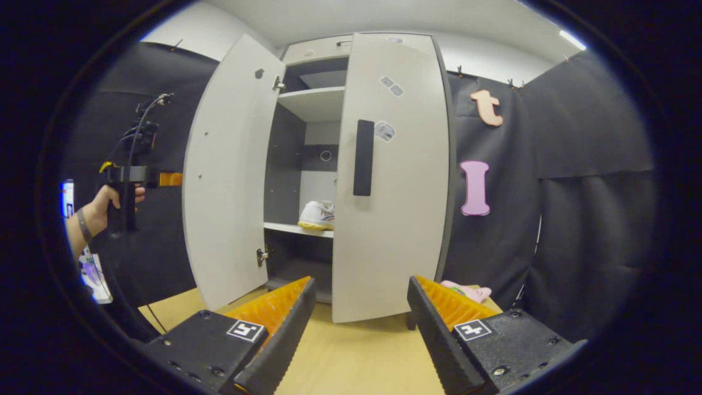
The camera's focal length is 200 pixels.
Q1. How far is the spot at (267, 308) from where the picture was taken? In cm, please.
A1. 9.5 centimeters

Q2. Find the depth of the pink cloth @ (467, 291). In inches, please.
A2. 23.3 inches

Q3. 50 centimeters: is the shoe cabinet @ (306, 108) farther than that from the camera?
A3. yes

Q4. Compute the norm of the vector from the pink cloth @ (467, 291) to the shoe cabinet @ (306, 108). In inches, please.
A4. 39.1 inches

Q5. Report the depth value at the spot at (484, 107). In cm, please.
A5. 86.0 centimeters

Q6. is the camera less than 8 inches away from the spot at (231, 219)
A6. no

